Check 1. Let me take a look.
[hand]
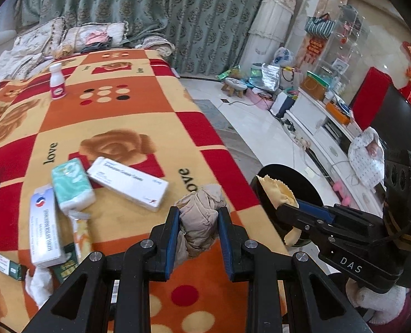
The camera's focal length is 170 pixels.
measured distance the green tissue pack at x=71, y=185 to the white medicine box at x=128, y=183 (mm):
82
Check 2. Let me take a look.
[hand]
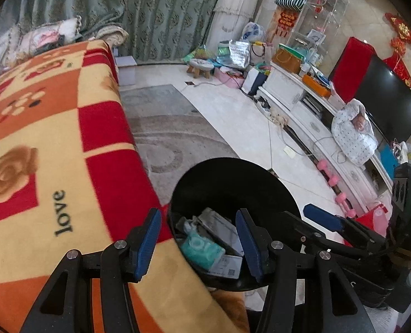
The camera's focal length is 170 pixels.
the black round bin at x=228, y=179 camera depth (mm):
291
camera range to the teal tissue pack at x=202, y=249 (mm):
270
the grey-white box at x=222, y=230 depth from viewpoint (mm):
321
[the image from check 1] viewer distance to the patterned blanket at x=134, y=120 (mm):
326
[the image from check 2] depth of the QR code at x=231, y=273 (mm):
271
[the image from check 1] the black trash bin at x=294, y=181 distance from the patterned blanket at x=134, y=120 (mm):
404
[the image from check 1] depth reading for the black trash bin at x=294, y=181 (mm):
391
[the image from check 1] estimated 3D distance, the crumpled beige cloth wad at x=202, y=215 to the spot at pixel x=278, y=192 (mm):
92
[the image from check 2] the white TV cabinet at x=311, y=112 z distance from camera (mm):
1174
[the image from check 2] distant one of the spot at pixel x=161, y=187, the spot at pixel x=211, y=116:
spot at pixel x=211, y=116
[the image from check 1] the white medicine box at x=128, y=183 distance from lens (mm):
209
